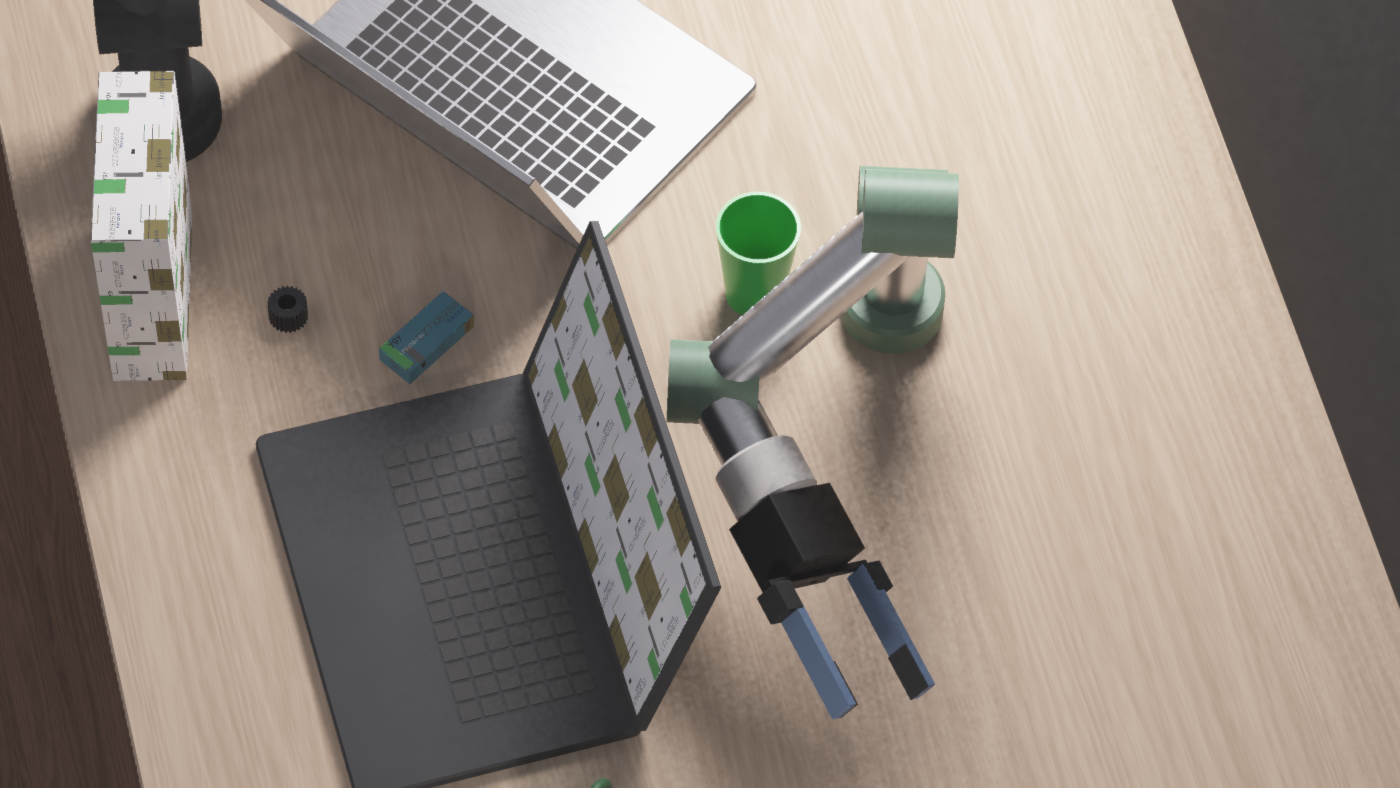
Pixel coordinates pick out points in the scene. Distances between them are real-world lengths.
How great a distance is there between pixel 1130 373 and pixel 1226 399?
0.275ft

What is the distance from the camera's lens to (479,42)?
423.0 cm

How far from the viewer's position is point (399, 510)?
3.980 metres

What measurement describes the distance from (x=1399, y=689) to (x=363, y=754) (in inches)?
33.25

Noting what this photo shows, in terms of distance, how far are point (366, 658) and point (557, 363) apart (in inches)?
11.53

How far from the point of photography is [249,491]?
400.2 cm

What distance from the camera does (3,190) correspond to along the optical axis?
199.32 inches

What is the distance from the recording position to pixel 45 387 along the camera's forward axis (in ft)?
16.198

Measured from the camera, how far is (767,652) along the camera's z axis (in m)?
3.932

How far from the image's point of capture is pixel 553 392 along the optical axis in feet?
13.092

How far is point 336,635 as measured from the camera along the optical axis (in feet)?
12.856

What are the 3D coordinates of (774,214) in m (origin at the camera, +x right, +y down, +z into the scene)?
(0.063, -0.151, 4.059)

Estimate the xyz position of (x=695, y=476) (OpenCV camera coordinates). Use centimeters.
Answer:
(-0.4, 6.9, 401.8)

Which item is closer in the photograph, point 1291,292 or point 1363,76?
point 1363,76

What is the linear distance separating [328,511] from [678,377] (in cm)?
33.7

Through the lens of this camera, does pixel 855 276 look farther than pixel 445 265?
No

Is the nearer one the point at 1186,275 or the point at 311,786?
the point at 311,786
